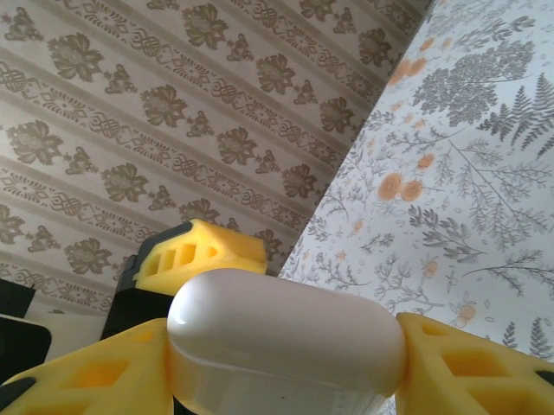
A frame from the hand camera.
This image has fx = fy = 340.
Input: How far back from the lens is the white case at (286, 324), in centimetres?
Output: 7.3 centimetres.
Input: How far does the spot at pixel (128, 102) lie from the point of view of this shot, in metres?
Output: 0.526 metres.
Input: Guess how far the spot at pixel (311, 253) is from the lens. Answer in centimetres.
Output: 53.3 centimetres.
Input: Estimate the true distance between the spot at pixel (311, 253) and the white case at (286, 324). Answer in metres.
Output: 0.465 metres.
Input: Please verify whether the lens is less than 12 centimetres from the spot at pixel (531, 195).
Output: No.
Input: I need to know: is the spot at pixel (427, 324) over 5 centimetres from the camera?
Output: Yes.
